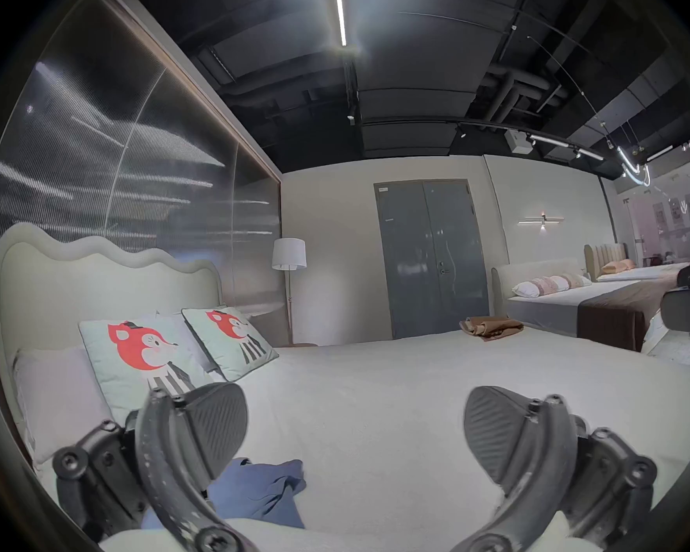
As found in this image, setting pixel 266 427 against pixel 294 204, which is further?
pixel 294 204

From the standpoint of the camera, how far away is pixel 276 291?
8.835 ft

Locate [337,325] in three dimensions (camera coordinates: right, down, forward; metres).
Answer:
(-0.105, 0.655, 2.912)

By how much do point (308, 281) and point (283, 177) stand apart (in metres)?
1.70

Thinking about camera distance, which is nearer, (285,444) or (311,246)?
(285,444)

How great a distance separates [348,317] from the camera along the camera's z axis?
9.548 feet

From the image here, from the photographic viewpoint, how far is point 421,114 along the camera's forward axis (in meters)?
2.10

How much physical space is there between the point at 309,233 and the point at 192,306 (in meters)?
2.12

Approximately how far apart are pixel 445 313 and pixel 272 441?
9.403ft

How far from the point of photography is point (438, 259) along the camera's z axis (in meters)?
2.86

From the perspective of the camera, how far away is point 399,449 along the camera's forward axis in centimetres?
32.9

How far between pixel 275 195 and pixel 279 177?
318 millimetres

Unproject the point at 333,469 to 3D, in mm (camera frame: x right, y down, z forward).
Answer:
(-25, 341, 294)

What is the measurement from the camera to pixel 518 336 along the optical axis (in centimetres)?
83.0

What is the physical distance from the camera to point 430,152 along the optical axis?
287.0 centimetres

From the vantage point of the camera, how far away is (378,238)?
9.700ft

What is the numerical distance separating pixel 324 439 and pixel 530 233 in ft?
12.75

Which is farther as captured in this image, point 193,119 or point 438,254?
point 438,254

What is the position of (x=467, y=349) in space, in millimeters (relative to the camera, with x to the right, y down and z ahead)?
(542, 326, 853)

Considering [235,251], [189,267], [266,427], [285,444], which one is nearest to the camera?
[285,444]

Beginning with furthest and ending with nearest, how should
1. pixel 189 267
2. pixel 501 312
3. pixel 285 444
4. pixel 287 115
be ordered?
pixel 287 115
pixel 501 312
pixel 189 267
pixel 285 444

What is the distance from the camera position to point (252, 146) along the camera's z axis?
2.24 meters

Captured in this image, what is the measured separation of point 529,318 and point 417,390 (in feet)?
7.58
